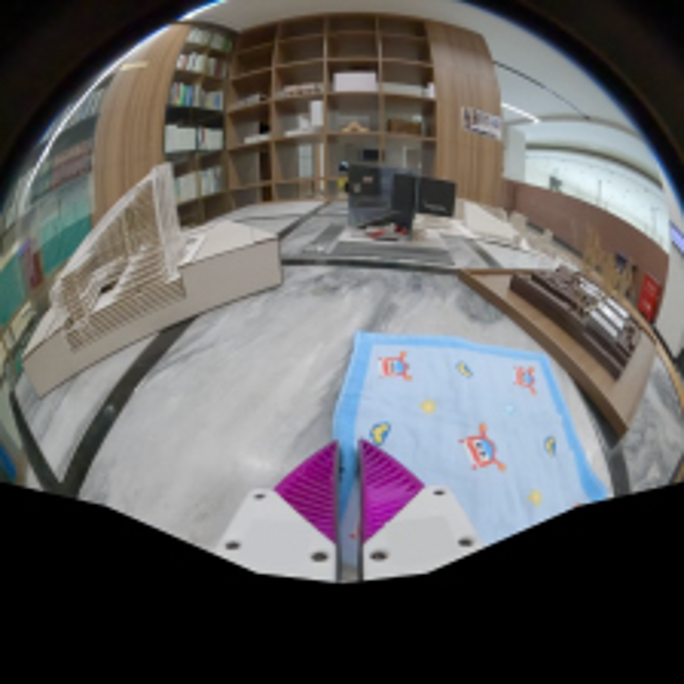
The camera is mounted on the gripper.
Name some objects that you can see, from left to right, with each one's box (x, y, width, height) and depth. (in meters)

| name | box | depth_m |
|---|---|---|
| light blue towel | [333, 333, 275, 211] | 0.205 |
| black computer monitor | [348, 165, 67, 67] | 0.695 |
| black computer monitor | [418, 177, 40, 40] | 0.545 |

